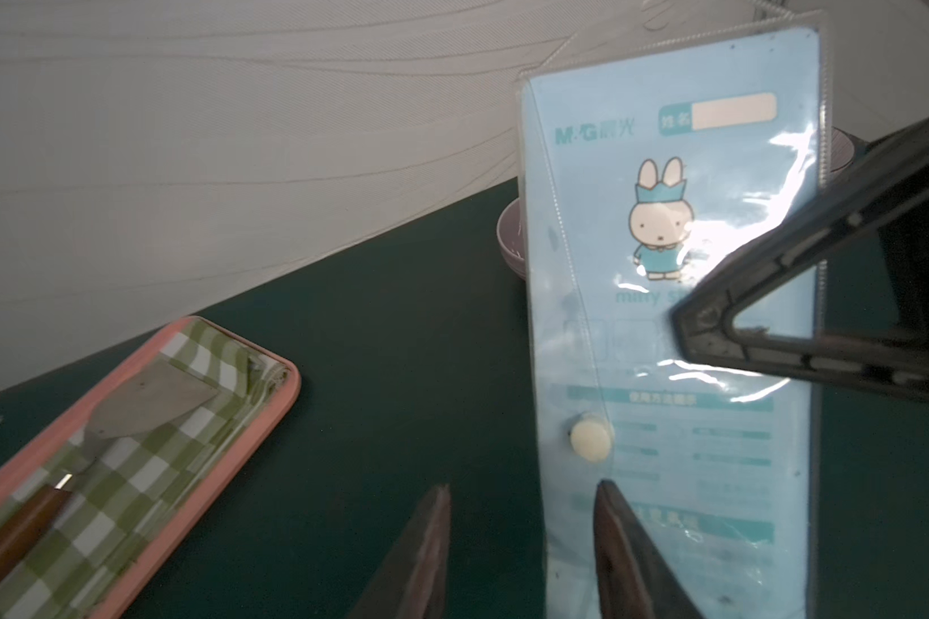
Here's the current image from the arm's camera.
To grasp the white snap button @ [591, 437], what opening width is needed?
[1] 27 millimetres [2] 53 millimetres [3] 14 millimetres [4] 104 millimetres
[3] 14 millimetres
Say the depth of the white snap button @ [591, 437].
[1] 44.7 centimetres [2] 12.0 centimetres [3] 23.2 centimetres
[2] 12.0 centimetres
